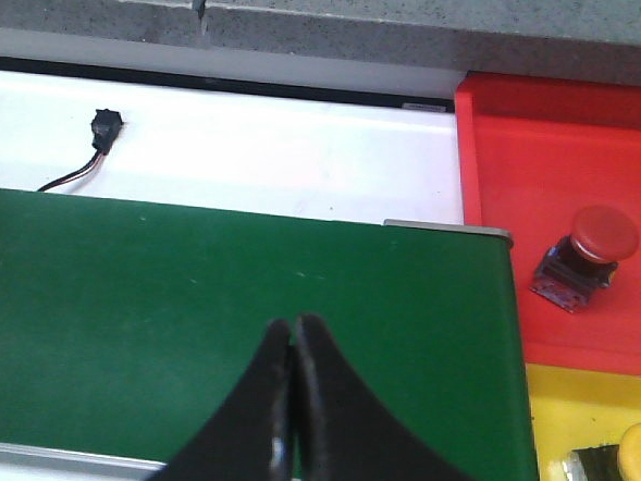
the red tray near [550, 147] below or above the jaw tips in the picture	above
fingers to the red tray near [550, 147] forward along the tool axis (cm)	35.7
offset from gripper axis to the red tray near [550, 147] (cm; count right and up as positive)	21.8, -3.8
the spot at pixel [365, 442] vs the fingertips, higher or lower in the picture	lower
